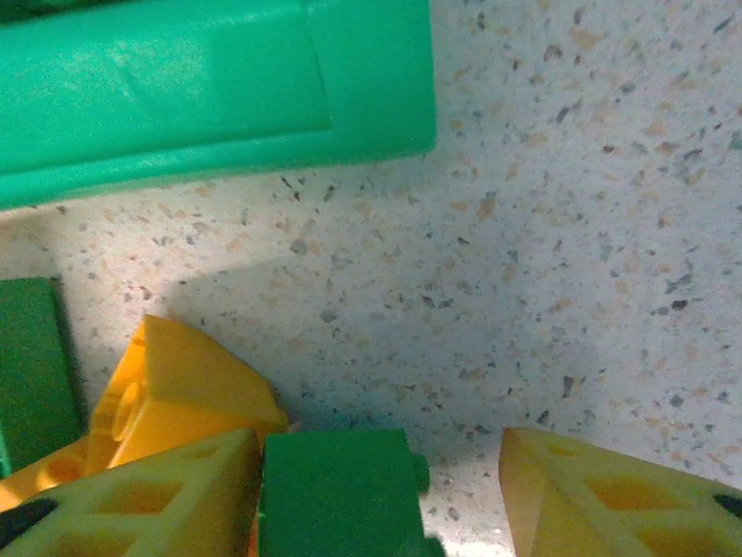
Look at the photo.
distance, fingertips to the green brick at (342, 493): 15 millimetres.
